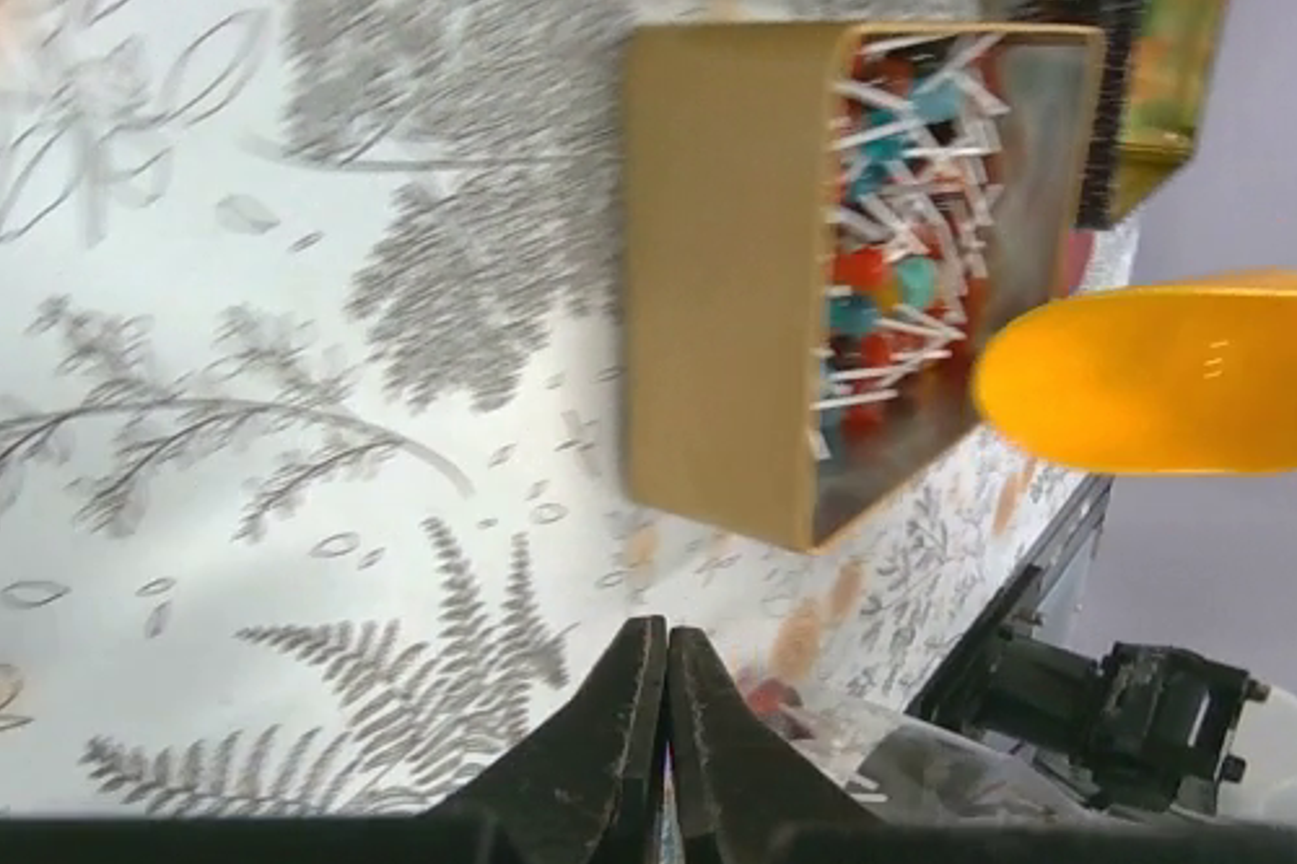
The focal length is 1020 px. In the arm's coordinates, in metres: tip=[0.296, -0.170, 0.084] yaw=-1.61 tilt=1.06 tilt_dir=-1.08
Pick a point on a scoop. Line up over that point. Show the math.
Scoop: at (1251, 372)
Going straight down, the gripper lands at: (343, 534)
Error right in the image ≈ 0.205 m
Error up in the image ≈ 0.003 m
Image right, in the arm's axes = (cos(yaw), sin(yaw)) = (cos(-1.61), sin(-1.61)) = (-0.039, -0.999)
Image up, in the arm's axes = (-sin(yaw), cos(yaw)) = (0.999, -0.039)
Move = error right * image right + error up * image up = 0.205 * (-0.039, -0.999) + 0.003 * (0.999, -0.039) = (-0.005, -0.205) m
Goal = tip + move = (0.296, -0.170) + (-0.005, -0.205) = (0.291, -0.375) m
Length of the move = sqrt((-0.005)^2 + (-0.205)^2) = 0.205 m
Lined up before the move (within 0.02 m)? 0.205 >= 0.02, so no
